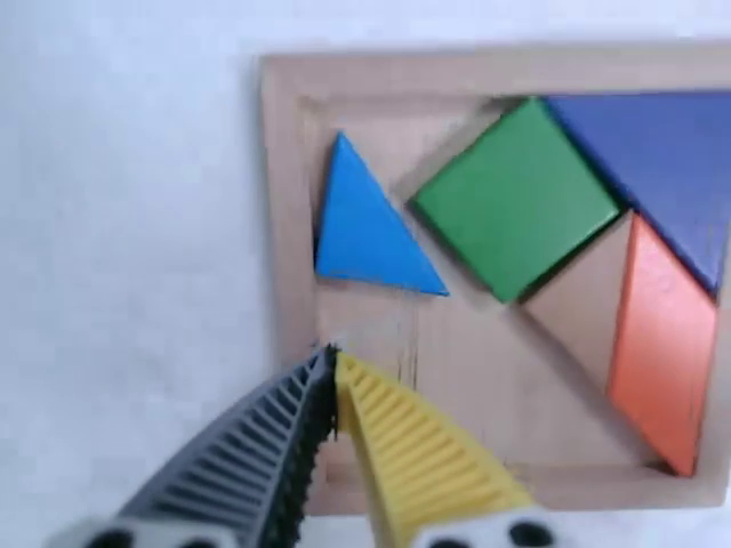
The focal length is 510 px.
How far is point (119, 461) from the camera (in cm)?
15.1
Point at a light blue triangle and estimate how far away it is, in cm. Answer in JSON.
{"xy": [363, 230], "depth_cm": 12.5}
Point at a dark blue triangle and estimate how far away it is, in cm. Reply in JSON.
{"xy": [663, 159], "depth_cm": 11.9}
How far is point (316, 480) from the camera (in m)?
0.15
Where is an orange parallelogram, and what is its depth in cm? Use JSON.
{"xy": [659, 343], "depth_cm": 13.0}
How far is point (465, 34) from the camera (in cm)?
12.2
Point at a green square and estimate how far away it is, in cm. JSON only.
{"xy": [515, 195], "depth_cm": 12.1}
